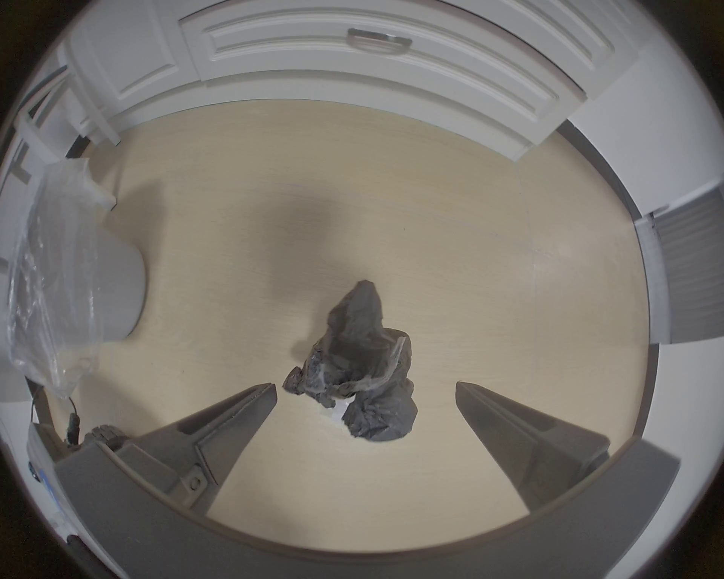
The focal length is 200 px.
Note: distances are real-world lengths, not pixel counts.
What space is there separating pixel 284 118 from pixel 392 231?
0.343 meters

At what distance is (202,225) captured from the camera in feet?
0.836

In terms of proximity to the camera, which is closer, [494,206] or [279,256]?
[279,256]

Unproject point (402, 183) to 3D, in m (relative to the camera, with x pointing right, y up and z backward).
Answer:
(0.070, 0.185, -0.309)

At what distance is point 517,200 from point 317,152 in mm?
437

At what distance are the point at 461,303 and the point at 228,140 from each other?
537mm

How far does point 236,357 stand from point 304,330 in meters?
0.104

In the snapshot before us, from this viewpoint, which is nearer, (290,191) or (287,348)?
(287,348)

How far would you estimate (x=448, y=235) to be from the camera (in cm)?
30.2

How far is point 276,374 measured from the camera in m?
0.233

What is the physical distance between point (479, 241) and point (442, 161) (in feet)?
0.592

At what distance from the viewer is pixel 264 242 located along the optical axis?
263 millimetres

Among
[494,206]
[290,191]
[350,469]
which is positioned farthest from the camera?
[494,206]

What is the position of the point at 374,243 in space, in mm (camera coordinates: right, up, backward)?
(18, 68, -282)

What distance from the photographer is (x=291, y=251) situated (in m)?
0.265

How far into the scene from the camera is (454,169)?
13.18 inches

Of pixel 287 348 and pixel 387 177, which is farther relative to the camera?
pixel 387 177

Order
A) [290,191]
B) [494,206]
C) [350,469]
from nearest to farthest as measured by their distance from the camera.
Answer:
[350,469] → [290,191] → [494,206]

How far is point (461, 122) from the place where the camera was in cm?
31.9

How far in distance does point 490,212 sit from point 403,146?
213 mm

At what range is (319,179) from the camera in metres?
0.291

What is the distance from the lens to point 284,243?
0.872ft

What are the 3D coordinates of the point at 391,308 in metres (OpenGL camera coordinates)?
(0.041, -0.025, -0.268)
